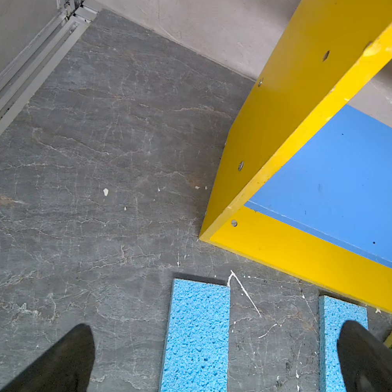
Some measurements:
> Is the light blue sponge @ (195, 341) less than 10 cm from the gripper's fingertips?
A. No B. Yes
A
